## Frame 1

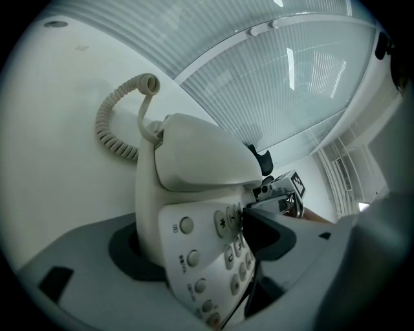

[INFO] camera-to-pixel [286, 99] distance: 462 mm
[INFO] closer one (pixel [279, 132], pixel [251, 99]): pixel [251, 99]
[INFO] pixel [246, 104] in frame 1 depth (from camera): 497 mm
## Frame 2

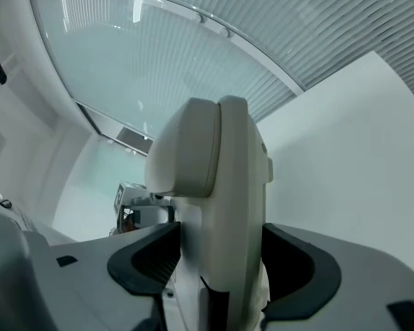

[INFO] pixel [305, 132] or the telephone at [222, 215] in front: the telephone at [222, 215]
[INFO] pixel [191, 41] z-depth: 361 mm
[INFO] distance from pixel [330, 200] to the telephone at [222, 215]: 258 mm
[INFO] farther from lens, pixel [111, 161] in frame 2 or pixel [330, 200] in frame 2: pixel [111, 161] in frame 2
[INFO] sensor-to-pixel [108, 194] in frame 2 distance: 1761 mm
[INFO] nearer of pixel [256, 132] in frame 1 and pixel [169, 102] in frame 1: pixel [169, 102] in frame 1
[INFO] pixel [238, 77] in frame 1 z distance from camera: 341 mm
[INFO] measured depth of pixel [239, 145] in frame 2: 68 mm
